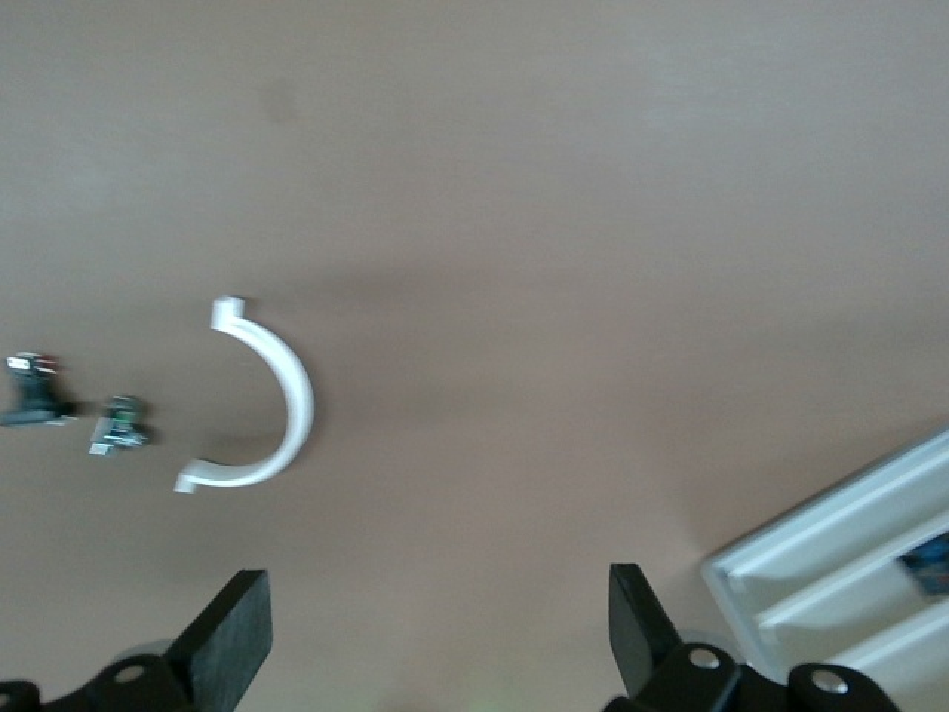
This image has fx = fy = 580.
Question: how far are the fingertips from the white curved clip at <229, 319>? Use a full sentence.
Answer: The straight-line distance between the gripper tips and the white curved clip at <229, 319> is 40 cm.

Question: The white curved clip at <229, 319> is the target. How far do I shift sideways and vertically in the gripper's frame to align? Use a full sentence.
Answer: The sideways and vertical offset from the gripper's axis to the white curved clip at <229, 319> is 21 cm to the left and 7 cm up.

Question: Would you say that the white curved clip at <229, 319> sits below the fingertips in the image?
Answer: No.

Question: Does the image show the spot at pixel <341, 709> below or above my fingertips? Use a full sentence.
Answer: The spot at pixel <341, 709> appears below the fingertips in the image.

